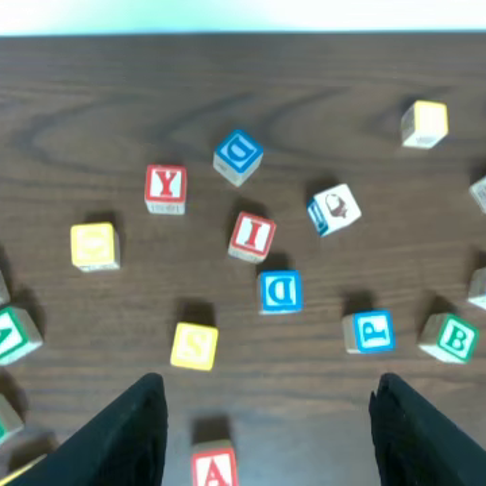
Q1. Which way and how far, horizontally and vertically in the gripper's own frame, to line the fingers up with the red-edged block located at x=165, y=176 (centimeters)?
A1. It's 7.8 centimeters to the left and 3.1 centimeters down in the gripper's frame.

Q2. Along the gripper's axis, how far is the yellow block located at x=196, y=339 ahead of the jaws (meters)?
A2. Still 0.184 meters.

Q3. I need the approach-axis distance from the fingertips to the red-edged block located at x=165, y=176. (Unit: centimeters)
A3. That'd be 25.9 centimeters.

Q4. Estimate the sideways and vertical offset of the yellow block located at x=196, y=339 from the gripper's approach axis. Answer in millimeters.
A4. In the gripper frame, pointing the fingers straight at the yellow block located at x=196, y=339 calls for a shift of 50 millimeters to the left and 130 millimeters down.

